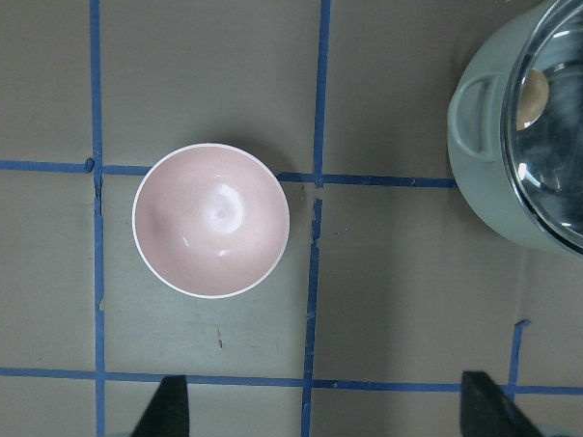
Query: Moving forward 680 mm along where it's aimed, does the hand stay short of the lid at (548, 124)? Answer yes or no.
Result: No.
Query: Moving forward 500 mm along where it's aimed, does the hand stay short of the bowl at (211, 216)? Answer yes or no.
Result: No.
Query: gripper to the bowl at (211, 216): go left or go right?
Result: Should be left.
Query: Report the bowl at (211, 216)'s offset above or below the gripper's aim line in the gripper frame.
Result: The gripper's vertical error to the bowl at (211, 216), expressed in its own frame, is 32 mm up.
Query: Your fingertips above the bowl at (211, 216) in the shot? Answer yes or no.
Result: No.
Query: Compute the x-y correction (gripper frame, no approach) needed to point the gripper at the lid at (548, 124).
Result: The sideways and vertical offset from the gripper's axis to the lid at (548, 124) is 252 mm to the right and 128 mm up.
